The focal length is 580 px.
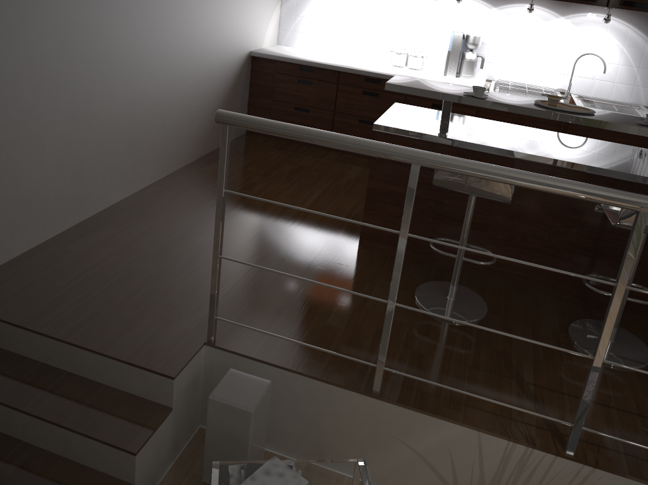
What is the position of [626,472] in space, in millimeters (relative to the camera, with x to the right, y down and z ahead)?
(1112, 834, 2289)

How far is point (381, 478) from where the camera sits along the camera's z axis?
265 cm

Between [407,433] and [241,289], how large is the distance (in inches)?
42.7

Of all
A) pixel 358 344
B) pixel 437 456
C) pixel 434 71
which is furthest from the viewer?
pixel 434 71

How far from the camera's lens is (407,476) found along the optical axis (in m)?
2.60

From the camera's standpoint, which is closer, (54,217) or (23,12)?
(23,12)

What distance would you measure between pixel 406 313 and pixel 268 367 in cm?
81

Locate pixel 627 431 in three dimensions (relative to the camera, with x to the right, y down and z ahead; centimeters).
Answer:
(122, 75, 248)

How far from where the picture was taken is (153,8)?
11.7ft

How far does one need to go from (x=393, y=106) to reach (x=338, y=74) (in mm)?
1360

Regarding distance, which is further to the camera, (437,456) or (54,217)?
(54,217)

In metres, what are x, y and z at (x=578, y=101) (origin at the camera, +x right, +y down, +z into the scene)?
(2.18, -1.20, 4.83)

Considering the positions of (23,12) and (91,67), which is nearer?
(23,12)

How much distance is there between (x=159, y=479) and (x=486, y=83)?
13.9ft

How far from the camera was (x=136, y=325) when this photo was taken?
8.88ft

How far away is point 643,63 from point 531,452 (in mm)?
3868

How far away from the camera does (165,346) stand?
8.54ft

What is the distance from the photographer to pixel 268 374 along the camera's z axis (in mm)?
2619

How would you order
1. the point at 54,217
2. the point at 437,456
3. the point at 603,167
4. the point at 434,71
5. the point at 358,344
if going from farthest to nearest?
1. the point at 434,71
2. the point at 54,217
3. the point at 603,167
4. the point at 358,344
5. the point at 437,456

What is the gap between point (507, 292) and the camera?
337 cm

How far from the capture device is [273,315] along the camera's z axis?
2.90m

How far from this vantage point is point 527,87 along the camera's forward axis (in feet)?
16.7

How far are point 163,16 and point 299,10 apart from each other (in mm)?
2120
